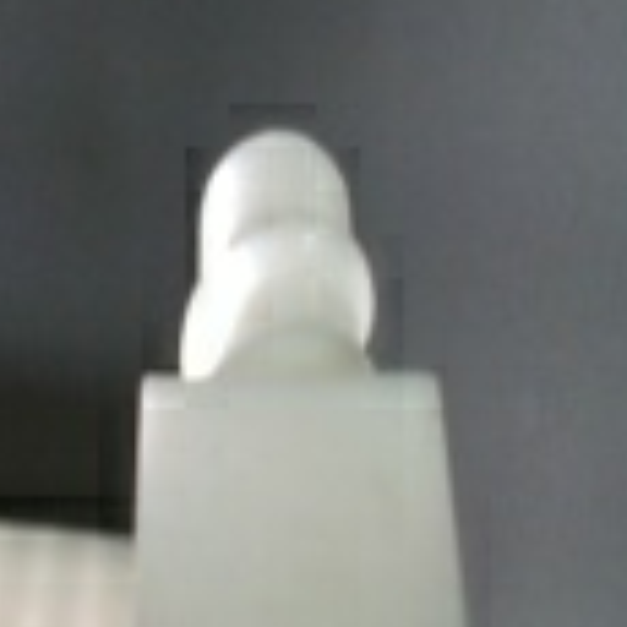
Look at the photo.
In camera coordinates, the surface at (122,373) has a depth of 0.171 meters.
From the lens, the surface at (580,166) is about 0.179 meters away.
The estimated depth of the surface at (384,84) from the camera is 0.168 meters.
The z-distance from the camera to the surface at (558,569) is 0.199 meters.
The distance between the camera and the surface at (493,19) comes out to 0.169 meters.
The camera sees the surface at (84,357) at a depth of 0.169 meters.
